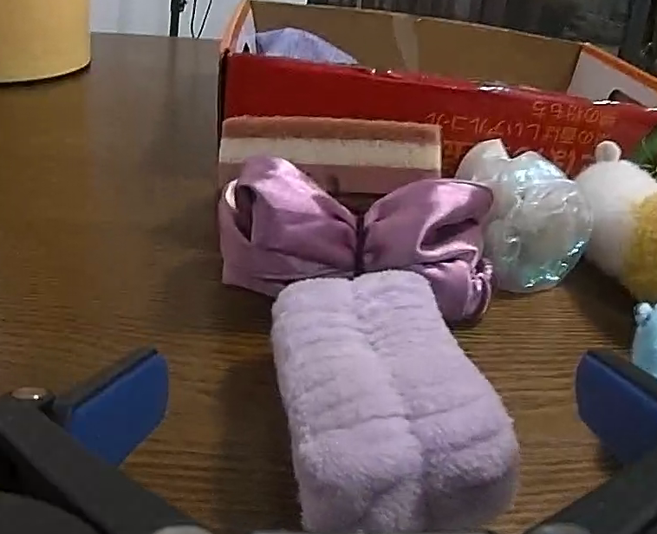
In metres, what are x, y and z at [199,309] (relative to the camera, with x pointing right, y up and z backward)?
(-0.051, -0.018, -0.256)

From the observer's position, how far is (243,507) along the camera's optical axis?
175 mm

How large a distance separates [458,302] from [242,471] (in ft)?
0.366

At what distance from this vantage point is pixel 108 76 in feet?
1.708

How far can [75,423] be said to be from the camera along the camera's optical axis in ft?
0.342

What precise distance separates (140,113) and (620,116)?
32.6 cm

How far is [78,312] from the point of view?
0.243 m

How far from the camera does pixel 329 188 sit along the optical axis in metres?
0.264

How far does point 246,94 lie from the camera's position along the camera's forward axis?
13.19 inches

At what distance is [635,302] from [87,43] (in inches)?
18.96

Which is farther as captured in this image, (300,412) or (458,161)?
(458,161)

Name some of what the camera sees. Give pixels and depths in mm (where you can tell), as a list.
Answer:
- open red cardboard box (465, 103): 345 mm
- folded lilac plush towel (391, 398): 158 mm
- layered sponge (330, 146): 271 mm
- purple satin bow (348, 237): 245 mm
- clear crinkly ball (534, 233)

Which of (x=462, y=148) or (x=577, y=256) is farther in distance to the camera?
(x=462, y=148)

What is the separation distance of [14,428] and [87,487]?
0.020 m

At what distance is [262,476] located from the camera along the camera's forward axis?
0.612 ft

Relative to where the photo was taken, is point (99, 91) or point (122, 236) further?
point (99, 91)

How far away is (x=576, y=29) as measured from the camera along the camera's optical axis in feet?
6.915

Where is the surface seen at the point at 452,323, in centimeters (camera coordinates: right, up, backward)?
(5.1, -2.4, -26.5)
